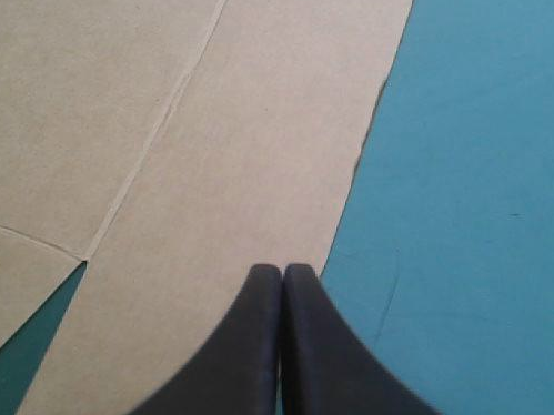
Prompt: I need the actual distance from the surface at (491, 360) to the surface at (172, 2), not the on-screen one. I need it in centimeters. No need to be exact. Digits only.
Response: 23

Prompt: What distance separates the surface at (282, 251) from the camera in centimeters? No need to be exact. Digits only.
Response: 24

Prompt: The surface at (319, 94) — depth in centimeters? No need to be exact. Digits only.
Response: 26

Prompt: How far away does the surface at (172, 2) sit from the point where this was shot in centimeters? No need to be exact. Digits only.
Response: 28

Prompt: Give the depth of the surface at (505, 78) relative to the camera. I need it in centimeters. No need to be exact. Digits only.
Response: 27

